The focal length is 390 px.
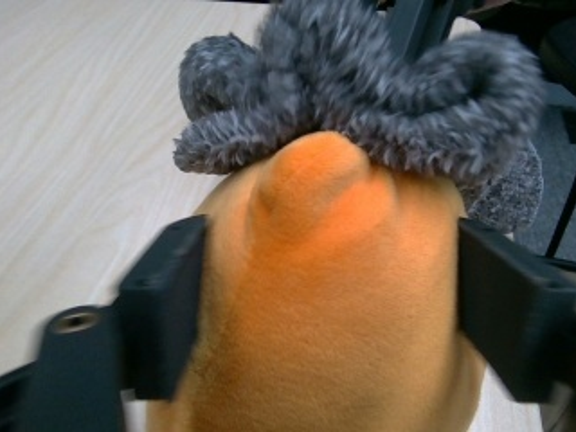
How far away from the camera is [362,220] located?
8.0cm

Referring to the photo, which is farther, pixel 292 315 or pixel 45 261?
pixel 45 261

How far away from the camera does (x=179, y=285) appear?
0.075m

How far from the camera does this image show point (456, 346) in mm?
86

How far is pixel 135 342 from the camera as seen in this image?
6.9 cm

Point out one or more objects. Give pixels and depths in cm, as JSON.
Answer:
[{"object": "orange plush toy", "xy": [324, 297], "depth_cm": 7.8}]

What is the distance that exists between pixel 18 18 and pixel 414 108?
1.732 feet

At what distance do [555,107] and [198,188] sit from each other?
1.492 m

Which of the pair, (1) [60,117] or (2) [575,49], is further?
(1) [60,117]

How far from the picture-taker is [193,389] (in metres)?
0.083

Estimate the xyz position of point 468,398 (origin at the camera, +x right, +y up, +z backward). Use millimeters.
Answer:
(42, -42, -90)

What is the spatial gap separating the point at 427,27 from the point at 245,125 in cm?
6.2

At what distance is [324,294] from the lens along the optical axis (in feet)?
0.256

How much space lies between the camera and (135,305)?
68 millimetres

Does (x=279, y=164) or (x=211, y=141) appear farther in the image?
(x=211, y=141)

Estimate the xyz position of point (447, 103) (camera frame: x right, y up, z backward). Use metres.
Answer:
(0.039, 0.027, -0.094)

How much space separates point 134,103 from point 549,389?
1.116ft

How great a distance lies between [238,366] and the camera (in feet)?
0.260
